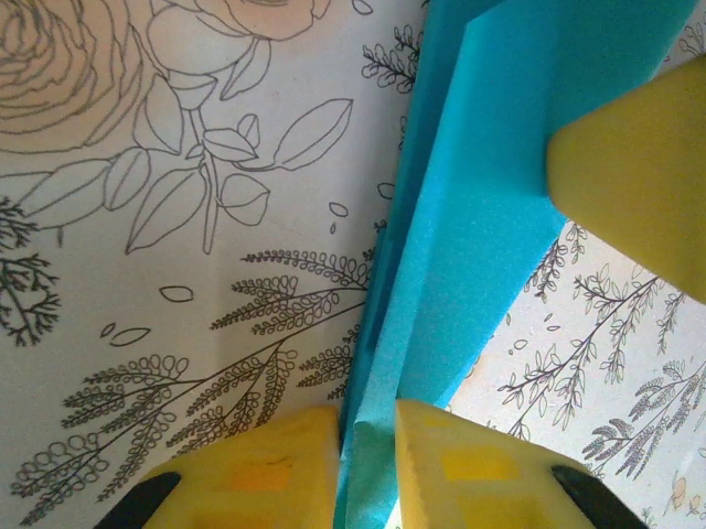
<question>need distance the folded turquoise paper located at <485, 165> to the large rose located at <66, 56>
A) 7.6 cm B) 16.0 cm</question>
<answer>A</answer>
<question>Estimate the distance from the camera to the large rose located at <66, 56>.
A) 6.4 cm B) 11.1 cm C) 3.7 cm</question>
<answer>A</answer>
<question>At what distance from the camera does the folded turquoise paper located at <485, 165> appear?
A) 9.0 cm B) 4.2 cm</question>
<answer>A</answer>
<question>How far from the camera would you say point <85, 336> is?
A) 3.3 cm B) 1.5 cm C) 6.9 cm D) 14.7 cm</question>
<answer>C</answer>
